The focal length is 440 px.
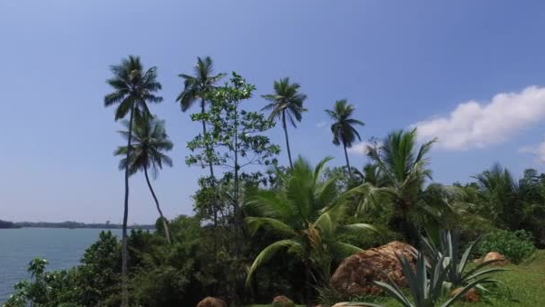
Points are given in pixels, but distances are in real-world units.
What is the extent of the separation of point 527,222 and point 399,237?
11.2 metres

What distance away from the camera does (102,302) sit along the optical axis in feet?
75.2

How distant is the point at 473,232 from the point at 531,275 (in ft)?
29.3

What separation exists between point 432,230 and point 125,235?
54.8ft

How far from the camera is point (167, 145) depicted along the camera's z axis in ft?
104

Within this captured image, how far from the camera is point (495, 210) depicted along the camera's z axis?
24410mm

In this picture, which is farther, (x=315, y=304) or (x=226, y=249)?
(x=226, y=249)

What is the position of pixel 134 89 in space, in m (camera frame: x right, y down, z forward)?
(-8.60, -3.99, 27.62)

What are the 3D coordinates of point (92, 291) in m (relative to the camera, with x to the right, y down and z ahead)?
(-9.58, 7.29, 23.52)

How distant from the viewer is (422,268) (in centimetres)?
674

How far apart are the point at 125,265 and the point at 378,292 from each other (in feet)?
57.6

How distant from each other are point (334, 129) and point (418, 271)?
33.6 metres

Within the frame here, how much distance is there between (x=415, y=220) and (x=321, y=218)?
541 centimetres

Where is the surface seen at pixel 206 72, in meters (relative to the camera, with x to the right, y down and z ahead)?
(-4.20, -5.14, 28.06)

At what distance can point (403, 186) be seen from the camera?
637 inches

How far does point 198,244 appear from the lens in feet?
70.7

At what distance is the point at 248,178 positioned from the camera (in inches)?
730

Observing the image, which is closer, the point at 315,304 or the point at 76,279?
the point at 315,304

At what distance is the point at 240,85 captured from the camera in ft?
58.6

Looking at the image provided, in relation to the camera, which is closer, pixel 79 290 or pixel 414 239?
pixel 414 239

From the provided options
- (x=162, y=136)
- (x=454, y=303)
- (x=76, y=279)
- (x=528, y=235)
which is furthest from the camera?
(x=162, y=136)

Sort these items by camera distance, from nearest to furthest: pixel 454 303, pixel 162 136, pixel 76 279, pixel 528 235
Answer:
pixel 454 303, pixel 528 235, pixel 76 279, pixel 162 136

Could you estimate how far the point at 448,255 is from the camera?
9.56 metres
